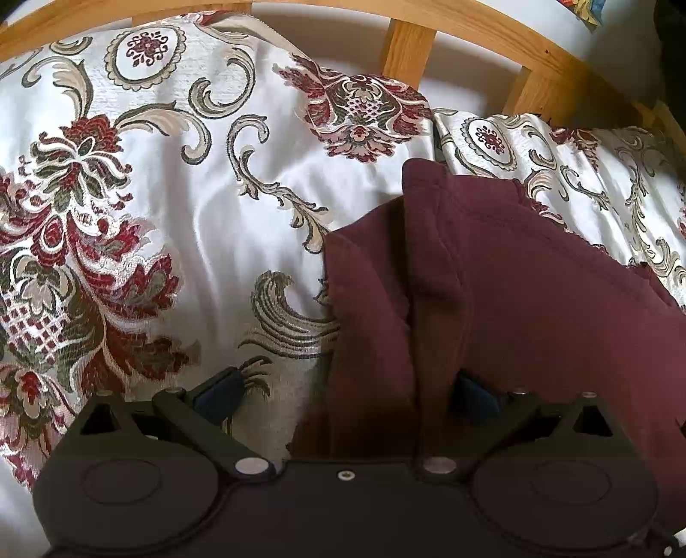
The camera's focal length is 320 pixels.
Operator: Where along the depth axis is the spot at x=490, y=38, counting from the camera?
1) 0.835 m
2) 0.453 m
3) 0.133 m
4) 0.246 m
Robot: 4
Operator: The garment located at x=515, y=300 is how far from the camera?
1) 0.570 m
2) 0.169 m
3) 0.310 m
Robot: 2
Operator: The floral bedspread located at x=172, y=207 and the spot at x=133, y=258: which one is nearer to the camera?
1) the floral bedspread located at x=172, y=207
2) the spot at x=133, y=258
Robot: 2
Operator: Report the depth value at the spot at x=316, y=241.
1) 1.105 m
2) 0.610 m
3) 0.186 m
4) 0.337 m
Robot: 3
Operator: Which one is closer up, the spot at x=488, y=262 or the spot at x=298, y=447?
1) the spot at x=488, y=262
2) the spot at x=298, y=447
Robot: 2
